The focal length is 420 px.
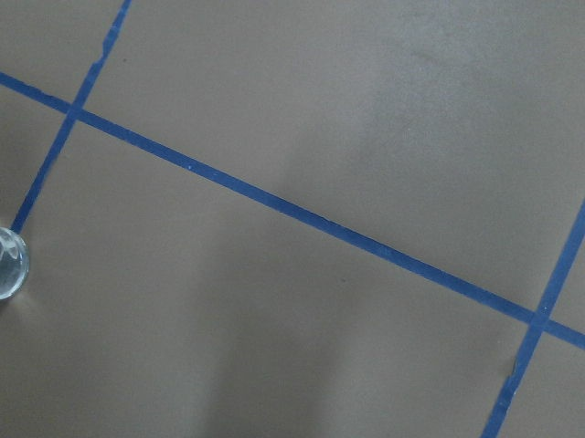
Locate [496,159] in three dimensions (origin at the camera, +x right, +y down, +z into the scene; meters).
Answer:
(0.153, -0.044, 0.319)

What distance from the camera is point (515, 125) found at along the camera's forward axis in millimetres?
320

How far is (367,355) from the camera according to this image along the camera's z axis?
0.317 metres

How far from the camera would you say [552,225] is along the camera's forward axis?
311 mm

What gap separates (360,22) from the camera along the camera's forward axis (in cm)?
33.9

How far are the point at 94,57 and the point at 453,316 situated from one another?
1.177ft

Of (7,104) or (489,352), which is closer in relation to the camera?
(489,352)

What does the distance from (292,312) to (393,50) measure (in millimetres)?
220

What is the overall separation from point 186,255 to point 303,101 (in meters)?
0.154

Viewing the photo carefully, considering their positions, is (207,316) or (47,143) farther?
(47,143)

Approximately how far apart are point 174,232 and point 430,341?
0.705ft

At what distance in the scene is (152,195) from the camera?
34.3 cm

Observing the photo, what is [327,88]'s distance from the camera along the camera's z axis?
337 mm

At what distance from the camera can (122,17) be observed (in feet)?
1.180

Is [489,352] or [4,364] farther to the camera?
[4,364]

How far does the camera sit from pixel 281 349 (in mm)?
323

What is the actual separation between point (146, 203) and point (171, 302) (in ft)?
0.272

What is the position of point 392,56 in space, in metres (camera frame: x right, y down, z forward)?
(0.078, -0.128, 0.334)

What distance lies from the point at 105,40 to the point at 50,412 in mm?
310

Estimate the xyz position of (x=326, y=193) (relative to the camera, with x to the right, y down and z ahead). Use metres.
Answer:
(0.026, -0.019, 0.330)

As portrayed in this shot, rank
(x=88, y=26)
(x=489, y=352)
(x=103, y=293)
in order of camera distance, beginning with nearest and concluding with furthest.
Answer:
(x=489, y=352), (x=103, y=293), (x=88, y=26)

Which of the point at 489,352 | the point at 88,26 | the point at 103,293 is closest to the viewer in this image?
the point at 489,352

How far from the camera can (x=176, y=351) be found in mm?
331
